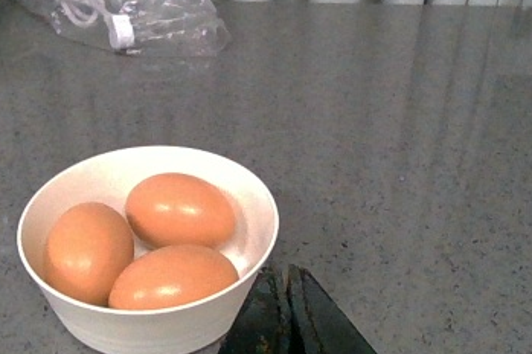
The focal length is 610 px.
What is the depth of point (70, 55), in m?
0.550
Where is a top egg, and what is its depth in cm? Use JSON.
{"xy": [174, 209], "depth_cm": 29.8}
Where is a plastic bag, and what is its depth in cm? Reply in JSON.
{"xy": [99, 3], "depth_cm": 57.2}
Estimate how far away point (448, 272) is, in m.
0.316
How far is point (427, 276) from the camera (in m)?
0.314
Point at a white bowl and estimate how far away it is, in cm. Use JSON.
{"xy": [177, 331], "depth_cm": 24.5}
